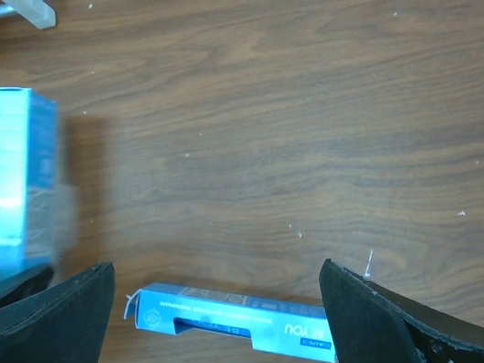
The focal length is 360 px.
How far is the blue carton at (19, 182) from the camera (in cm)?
26.0
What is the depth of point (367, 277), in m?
0.30
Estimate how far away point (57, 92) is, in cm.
33.7
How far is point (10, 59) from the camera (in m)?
0.34
